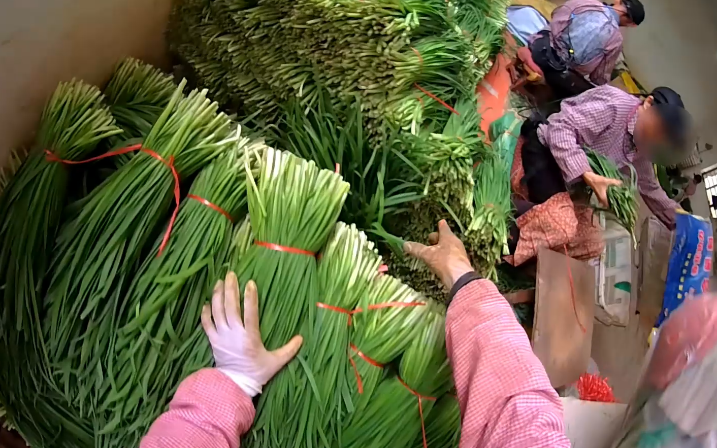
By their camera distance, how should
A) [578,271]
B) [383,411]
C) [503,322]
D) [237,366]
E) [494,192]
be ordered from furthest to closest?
[578,271], [494,192], [383,411], [237,366], [503,322]

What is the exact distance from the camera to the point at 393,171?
619 millimetres

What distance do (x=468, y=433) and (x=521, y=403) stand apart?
0.062m

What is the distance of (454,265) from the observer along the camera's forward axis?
1.336 ft

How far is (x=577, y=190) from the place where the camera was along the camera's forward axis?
105.1 cm

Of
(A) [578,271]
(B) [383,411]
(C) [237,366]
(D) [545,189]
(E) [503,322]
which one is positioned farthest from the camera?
(D) [545,189]

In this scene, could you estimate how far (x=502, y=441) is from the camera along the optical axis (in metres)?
0.222

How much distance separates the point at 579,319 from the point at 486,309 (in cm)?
86.5

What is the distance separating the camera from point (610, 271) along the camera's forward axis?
4.542ft

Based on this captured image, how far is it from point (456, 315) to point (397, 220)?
45.8 centimetres

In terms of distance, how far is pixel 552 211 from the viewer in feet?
3.010

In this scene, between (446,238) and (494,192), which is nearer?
(446,238)

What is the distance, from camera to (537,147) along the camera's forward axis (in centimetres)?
109.0

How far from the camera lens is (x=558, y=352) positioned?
0.787 metres

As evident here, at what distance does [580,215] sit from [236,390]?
1.283 metres

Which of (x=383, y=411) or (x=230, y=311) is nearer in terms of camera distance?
(x=230, y=311)

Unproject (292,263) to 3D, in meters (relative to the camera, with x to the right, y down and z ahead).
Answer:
(-0.085, 0.051, 0.394)

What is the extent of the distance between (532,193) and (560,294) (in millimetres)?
437

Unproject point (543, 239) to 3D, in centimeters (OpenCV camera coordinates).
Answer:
(64.3, 5.7, 94.5)

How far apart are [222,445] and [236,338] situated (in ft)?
0.471

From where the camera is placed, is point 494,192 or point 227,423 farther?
point 494,192

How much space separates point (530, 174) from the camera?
1.078m

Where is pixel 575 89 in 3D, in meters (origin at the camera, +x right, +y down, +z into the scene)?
(1.348, -0.814, 1.439)
